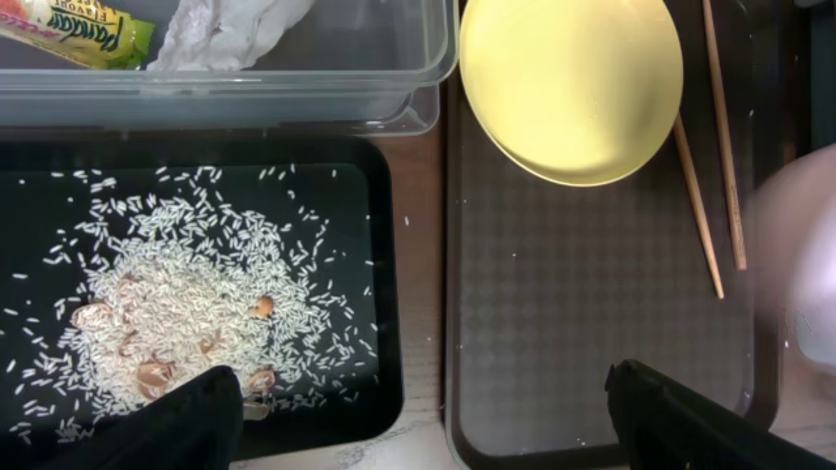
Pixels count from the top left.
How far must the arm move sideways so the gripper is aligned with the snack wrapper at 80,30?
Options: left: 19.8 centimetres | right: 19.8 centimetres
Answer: left: 19.8 centimetres
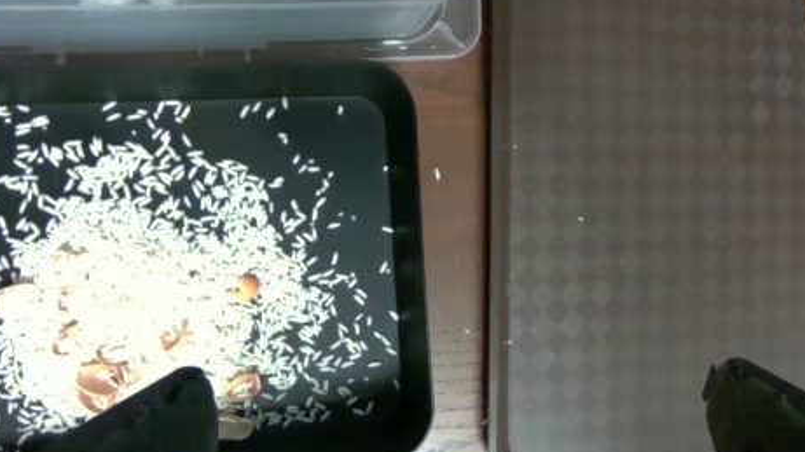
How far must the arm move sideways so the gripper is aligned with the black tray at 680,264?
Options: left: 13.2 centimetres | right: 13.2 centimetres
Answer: right: 13.2 centimetres
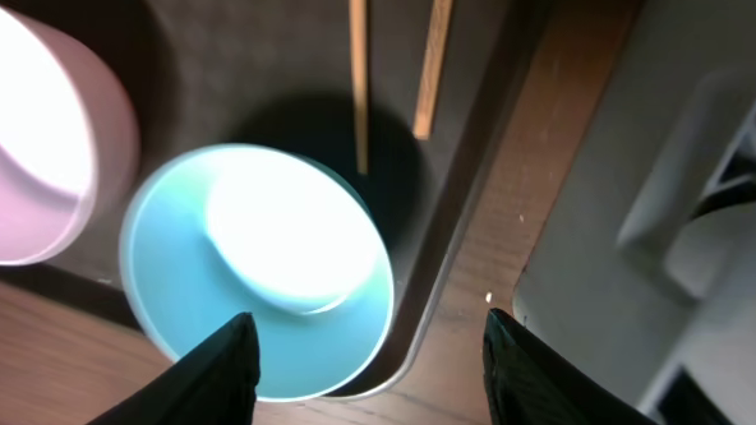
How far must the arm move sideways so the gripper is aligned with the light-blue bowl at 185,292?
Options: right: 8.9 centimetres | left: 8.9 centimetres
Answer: left: 8.9 centimetres
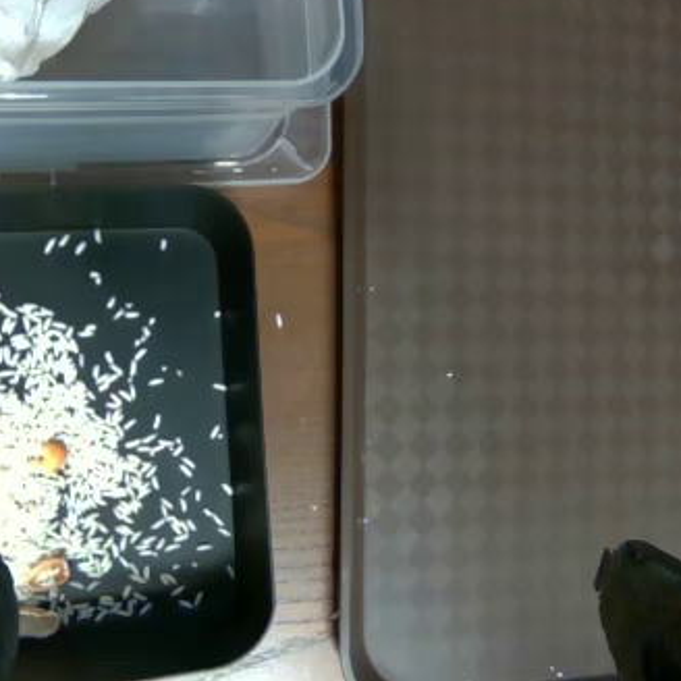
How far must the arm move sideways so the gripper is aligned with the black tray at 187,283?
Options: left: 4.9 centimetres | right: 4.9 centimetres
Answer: left: 4.9 centimetres
